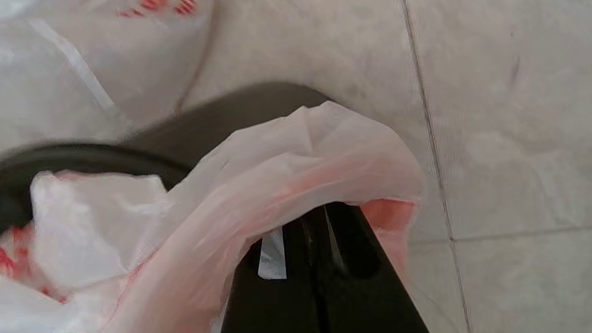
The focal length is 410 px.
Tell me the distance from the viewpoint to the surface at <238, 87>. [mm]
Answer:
437 millimetres.
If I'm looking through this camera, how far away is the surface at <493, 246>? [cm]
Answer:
39.9 centimetres.
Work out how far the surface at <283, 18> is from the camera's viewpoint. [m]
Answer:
0.403 metres.
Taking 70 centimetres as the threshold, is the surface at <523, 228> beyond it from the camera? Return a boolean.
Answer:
False
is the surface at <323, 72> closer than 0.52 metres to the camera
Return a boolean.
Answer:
True
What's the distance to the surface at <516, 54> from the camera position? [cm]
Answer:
35.5 centimetres.
